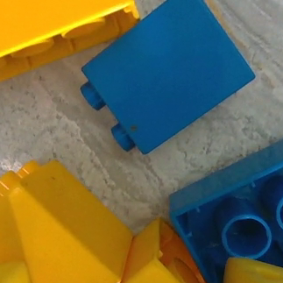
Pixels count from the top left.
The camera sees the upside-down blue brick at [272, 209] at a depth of 3.9 inches.
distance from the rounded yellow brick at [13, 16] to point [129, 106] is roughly 1.5 inches
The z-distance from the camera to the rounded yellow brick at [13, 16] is 3.2 inches.
